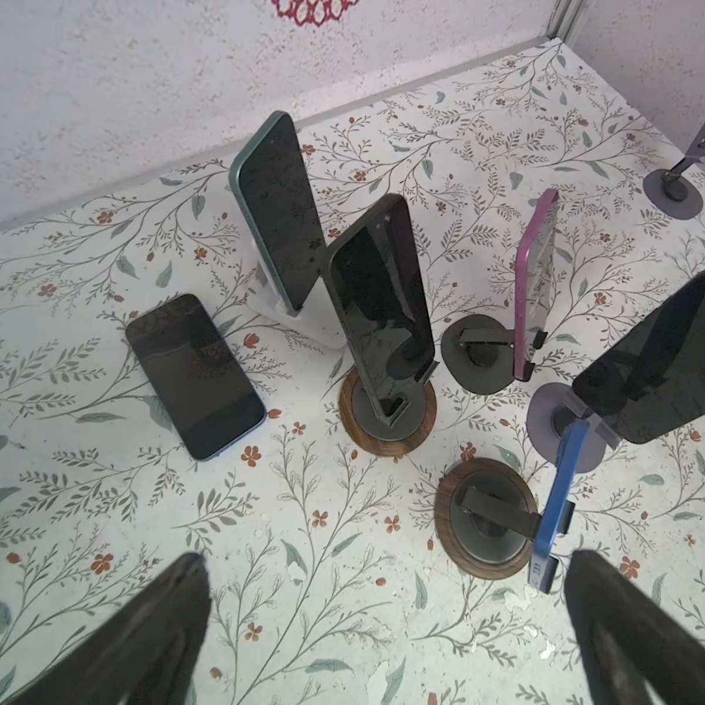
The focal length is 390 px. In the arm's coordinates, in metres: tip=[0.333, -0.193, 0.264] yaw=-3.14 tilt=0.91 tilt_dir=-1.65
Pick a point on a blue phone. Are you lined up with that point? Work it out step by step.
Blue phone: at (559, 494)
Where the gripper would land if it went straight down: (358, 557)
Error right in the image ≈ 0.089 m
Error up in the image ≈ 0.027 m
Image right, in the arm's axes = (cos(yaw), sin(yaw)) = (cos(-3.14), sin(-3.14)) = (-1.000, -0.002)
Image up, in the arm's axes = (-sin(yaw), cos(yaw)) = (0.002, -1.000)
Move = error right × image right + error up × image up = 0.089 × (-1.000, -0.002) + 0.027 × (0.002, -1.000) = (-0.089, -0.027) m
New position = tip + move = (0.333, -0.193) + (-0.089, -0.027) = (0.244, -0.220) m
Length of the move = √((-0.089)² + (-0.027)²) = 0.093 m
Lined up (within 0.02 m)? 0.093 ≥ 0.02, so no
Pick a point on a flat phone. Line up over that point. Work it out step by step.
Flat phone: at (196, 375)
Where the gripper would land if it went straight down: (358, 557)
Error right in the image ≈ -0.153 m
Error up in the image ≈ 0.141 m
Image right, in the arm's axes = (cos(yaw), sin(yaw)) = (cos(-3.14), sin(-3.14)) = (-1.000, -0.002)
Image up, in the arm's axes = (-sin(yaw), cos(yaw)) = (0.002, -1.000)
Move = error right × image right + error up × image up = -0.153 × (-1.000, -0.002) + 0.141 × (0.002, -1.000) = (0.153, -0.141) m
New position = tip + move = (0.333, -0.193) + (0.153, -0.141) = (0.486, -0.334) m
Length of the move = √(0.153² + (-0.141)²) = 0.208 m
Lined up already (within 0.02 m)? 0.208 ≥ 0.02, so no
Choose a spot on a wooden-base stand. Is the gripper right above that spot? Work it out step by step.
Wooden-base stand: at (487, 536)
Where the gripper would land if it went straight down: (358, 557)
Error right in the image ≈ 0.108 m
Error up in the image ≈ 0.014 m
Image right, in the arm's axes = (cos(yaw), sin(yaw)) = (cos(-3.14), sin(-3.14)) = (-1.000, -0.002)
Image up, in the arm's axes = (-sin(yaw), cos(yaw)) = (0.002, -1.000)
Move = error right × image right + error up × image up = 0.108 × (-1.000, -0.002) + 0.014 × (0.002, -1.000) = (-0.108, -0.014) m
New position = tip + move = (0.333, -0.193) + (-0.108, -0.014) = (0.225, -0.207) m
Length of the move = √((-0.108)² + (-0.014)²) = 0.109 m
Lined up (within 0.02 m)? 0.109 ≥ 0.02, so no
